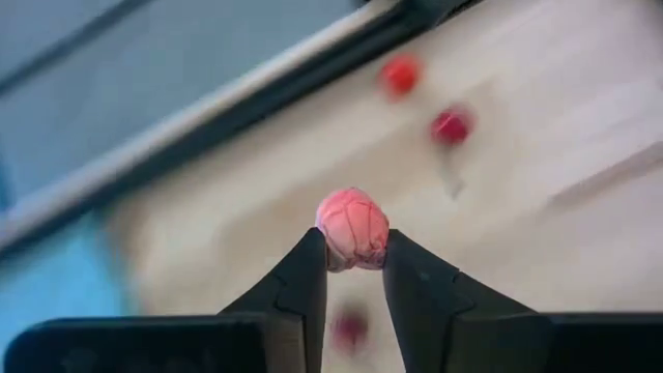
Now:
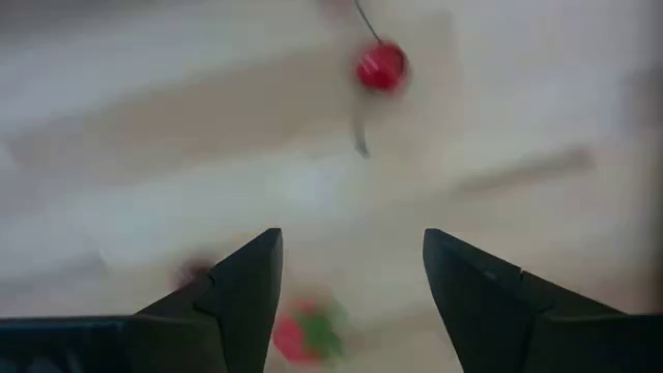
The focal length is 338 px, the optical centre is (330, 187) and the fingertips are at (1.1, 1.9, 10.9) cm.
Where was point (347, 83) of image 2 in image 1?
[431, 144]
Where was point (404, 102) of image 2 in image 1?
[477, 149]
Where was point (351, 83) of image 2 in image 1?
[434, 143]
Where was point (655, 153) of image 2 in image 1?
out of view
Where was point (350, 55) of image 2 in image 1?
[429, 125]
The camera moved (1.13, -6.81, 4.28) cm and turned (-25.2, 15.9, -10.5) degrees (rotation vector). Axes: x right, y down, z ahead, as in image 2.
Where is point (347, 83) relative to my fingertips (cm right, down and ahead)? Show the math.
Same point in image 1: (431, 144)
Lens distortion: small
Without the rotation = (431, 144) rotated by (25.2, -15.9, 10.5) degrees = (363, -7)
Shift in y = -7 - 83 = -90 px
Pixels from centre = -7 - 187 = -194 px
Depth = (focal length * move down - pixels from centre * move ahead) / shift = (338 * (-6.81) - (-194) * 4.28) / (-90) = (-2301.78 - (-830.32)) / (-90) = -1471.46 / (-90) = 16.3 cm
Right of the camera = (x - centre x) * depth / focal length = (347 - 330) * 16.3 / 338 = 0.8 cm
Down from the camera = (y - centre y) * depth / focal length = (83 - 187) * 16.3 / 338 = -5.0 cm
From the fingertips = (right, down, depth) - fingertips = (0.8, -5.0, 16.3) - (1.1, 1.9, 10.9) = (-0.3, -6.9, 5.4) cm
Between the fingers? no
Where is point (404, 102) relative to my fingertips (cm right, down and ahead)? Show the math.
Same point in image 1: (477, 149)
Lens distortion: small
Without the rotation = (477, 149) rotated by (25.2, -15.9, 10.5) degrees = (405, 13)
Shift in y = 13 - 102 = -89 px
Pixels from centre = 13 - 187 = -174 px
Depth = (focal length * move down - pixels from centre * move ahead) / shift = (338 * (-6.81) - (-174) * 4.28) / (-89) = (-2301.78 - (-744.72)) / (-89) = -1557.06 / (-89) = 17.5 cm
Right of the camera = (x - centre x) * depth / focal length = (404 - 330) * 17.5 / 338 = 3.8 cm
Down from the camera = (y - centre y) * depth / focal length = (102 - 187) * 17.5 / 338 = -4.4 cm
From the fingertips = (right, down, depth) - fingertips = (3.8, -4.4, 17.5) - (1.1, 1.9, 10.9) = (2.7, -6.3, 6.6) cm
Between the fingers? no
